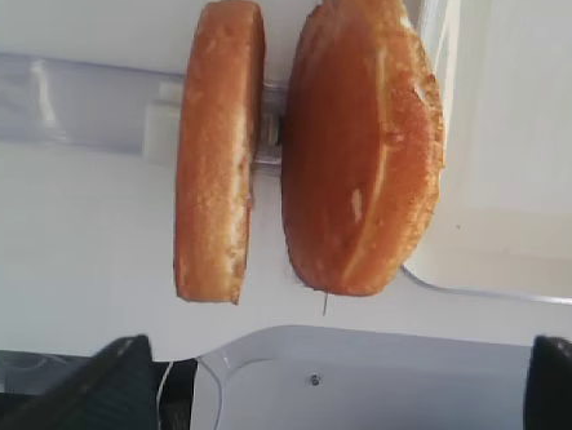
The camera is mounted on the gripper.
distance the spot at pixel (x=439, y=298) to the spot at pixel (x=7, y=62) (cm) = 20.1
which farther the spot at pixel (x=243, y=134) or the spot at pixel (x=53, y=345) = spot at pixel (x=53, y=345)
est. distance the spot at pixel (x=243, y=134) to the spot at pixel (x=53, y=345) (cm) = 17.5
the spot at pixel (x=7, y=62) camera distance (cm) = 25.0
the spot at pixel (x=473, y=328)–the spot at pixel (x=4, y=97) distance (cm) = 21.9
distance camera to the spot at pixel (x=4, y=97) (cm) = 25.4
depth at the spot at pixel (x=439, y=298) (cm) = 28.1
